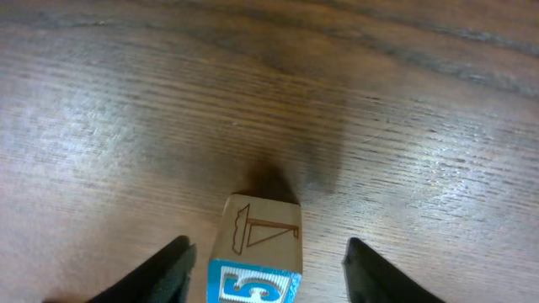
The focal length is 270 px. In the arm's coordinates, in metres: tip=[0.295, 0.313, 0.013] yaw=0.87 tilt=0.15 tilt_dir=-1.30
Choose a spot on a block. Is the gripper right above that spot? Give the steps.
Block: at (255, 268)
Where the gripper would land: (266, 250)
Gap right in the image ≈ -0.002 m
Gap up in the image ≈ 0.004 m
Image right, in the arm's axes = (cos(yaw), sin(yaw)) = (cos(0.87), sin(0.87)) = (0.645, 0.764)
Image up, in the arm's axes = (-sin(yaw), cos(yaw)) = (-0.764, 0.645)
Move = gap right * image right + gap up * image up = -0.002 * (0.645, 0.764) + 0.004 * (-0.764, 0.645) = (-0.004, 0.001) m
Goal = tip + move = (0.295, 0.313) + (-0.004, 0.001) = (0.291, 0.314) m
Distance to move = sqrt((-0.004)^2 + 0.001^2) = 0.004 m
Lined up (within 0.02 m)? 0.004 < 0.02, so yes
